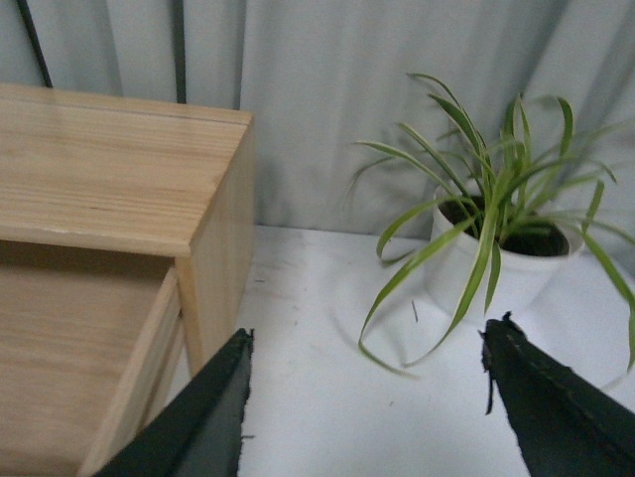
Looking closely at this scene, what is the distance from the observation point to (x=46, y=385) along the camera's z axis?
0.249m

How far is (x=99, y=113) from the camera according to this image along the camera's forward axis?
1.353 ft

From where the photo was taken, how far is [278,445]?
36.2cm

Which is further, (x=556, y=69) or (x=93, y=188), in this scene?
(x=556, y=69)

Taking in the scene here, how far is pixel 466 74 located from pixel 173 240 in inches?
16.08

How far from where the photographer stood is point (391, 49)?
0.452 m

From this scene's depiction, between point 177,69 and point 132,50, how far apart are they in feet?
0.160

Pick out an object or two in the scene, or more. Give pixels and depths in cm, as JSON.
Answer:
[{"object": "cabinet", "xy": [119, 169], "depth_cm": 31.5}]

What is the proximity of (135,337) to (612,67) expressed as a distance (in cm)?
58.5

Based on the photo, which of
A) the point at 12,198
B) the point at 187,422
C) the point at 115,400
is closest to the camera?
the point at 187,422

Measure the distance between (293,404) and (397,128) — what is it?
0.357 meters

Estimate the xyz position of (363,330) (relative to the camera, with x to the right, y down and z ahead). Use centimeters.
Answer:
(5.2, 9.9, 45.0)

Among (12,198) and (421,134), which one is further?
(421,134)

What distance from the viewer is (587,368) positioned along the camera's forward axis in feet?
1.531

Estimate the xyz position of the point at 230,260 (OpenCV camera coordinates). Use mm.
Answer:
(-86, 17, 389)

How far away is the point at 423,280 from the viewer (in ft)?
1.860

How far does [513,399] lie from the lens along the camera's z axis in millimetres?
86

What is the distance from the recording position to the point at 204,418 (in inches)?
2.74
